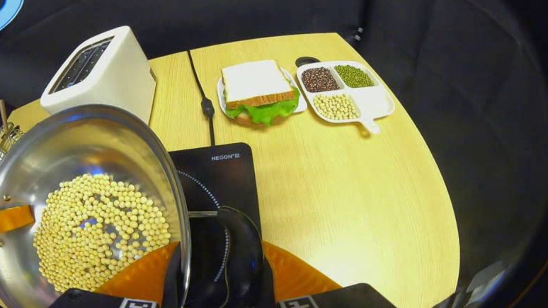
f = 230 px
Query: Which is nearer in depth, the surface at column 302, row 227 or the sandwich plate at column 259, row 88?
Result: surface at column 302, row 227
Query: Which is nearer in depth, the wooden table at column 355, row 195 or the divided bean tray at column 343, row 88?
Result: wooden table
Query: Which is nearer in depth, the black induction cooktop at column 221, row 173 or the steel pot at column 78, row 145?
Result: steel pot
Query: Which is nearer in depth, the surface at column 309, row 61 or the white toaster at column 103, row 71?
Result: white toaster at column 103, row 71
Query: Which is nearer in depth, the surface at column 328, row 269 or the surface at column 280, row 46?
Result: surface at column 328, row 269
Query: What is the distance between the camera and the surface at column 403, row 157? (Unit: centimetres) Round it. Number only.
Result: 33
Query: Give the depth of the surface at column 391, row 202 relative to the camera. (Unit: centimetres) Round it. Number only.
Result: 29
Query: I'm wondering how far the white toaster at column 103, row 71 is from the steel pot at column 78, row 145. (Unit: centimetres) Round it. Number only.
Result: 13
